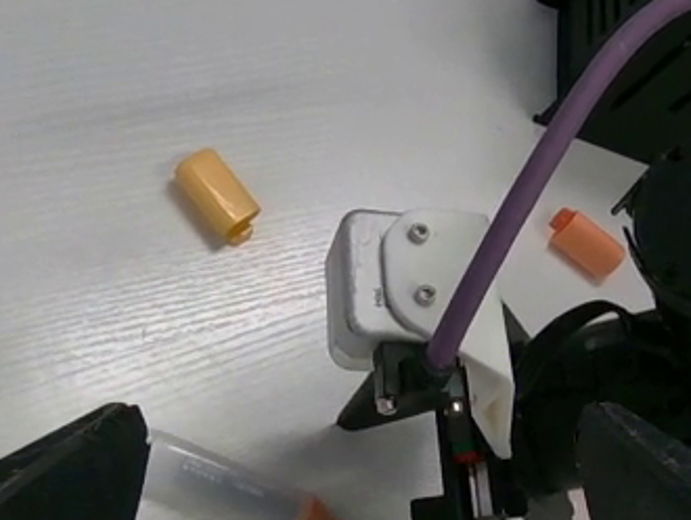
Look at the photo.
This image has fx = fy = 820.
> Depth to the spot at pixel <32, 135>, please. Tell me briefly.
Around 0.382 m.
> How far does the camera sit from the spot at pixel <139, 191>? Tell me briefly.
Around 0.389 m.
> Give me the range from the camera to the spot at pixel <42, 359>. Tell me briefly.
The camera is 0.343 m from the spot at pixel <42, 359>.
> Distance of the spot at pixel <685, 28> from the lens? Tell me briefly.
The camera is 0.415 m from the spot at pixel <685, 28>.
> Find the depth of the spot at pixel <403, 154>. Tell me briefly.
0.456 m.
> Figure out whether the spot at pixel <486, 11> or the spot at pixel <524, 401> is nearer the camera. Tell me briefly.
The spot at pixel <524, 401> is the nearer one.
